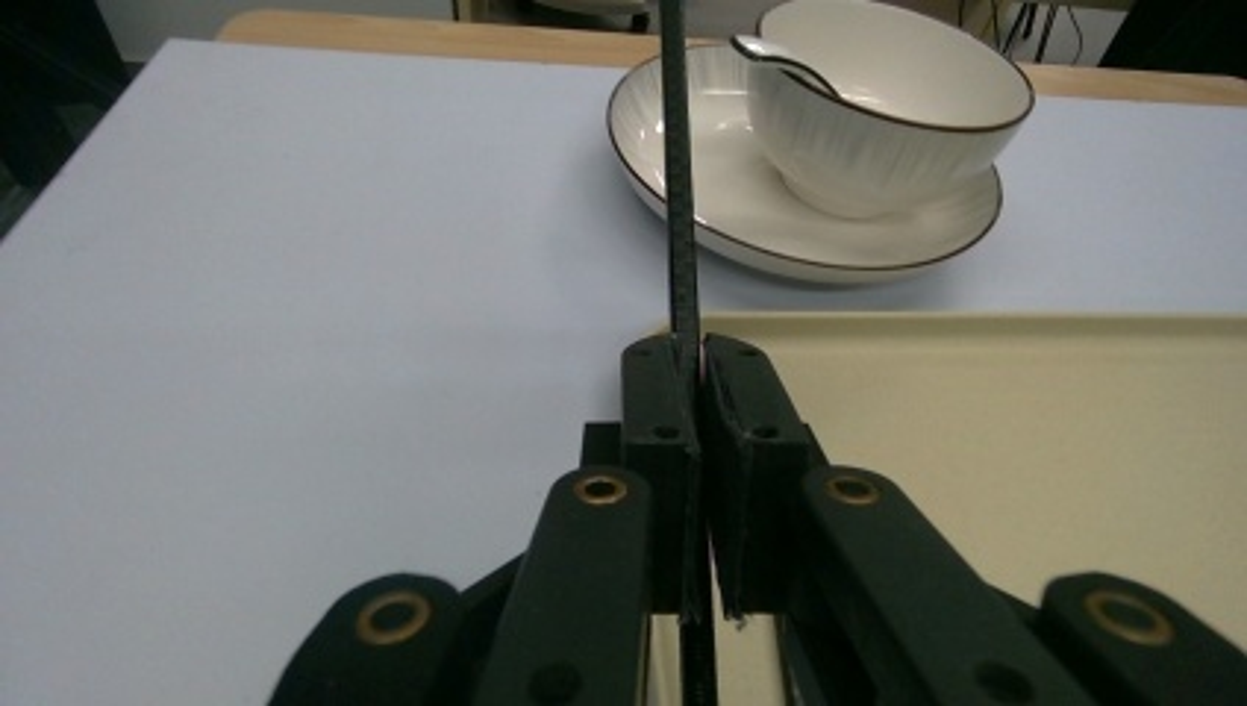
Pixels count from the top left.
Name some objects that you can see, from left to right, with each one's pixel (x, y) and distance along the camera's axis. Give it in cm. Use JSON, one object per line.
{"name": "white plate", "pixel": [748, 216], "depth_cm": 28.7}
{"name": "silver spoon", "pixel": [754, 48], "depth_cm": 22.0}
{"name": "white bowl", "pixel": [922, 107], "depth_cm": 30.0}
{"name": "beige tray", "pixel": [1042, 448], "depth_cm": 22.7}

